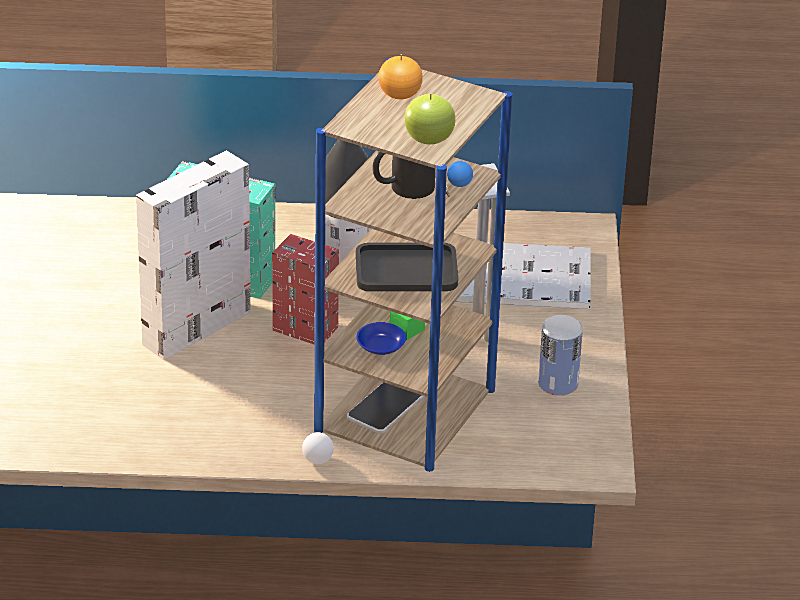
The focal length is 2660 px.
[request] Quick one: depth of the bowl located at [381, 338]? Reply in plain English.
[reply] 422 cm or so.
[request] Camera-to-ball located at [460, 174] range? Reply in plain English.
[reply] Maybe 404 cm.
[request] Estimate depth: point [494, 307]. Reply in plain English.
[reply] Point [494, 307] sits about 425 cm away.
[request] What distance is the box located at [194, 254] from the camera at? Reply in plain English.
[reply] Somewhere near 434 cm.
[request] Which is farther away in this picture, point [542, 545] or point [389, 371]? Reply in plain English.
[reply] Point [542, 545], by depth.
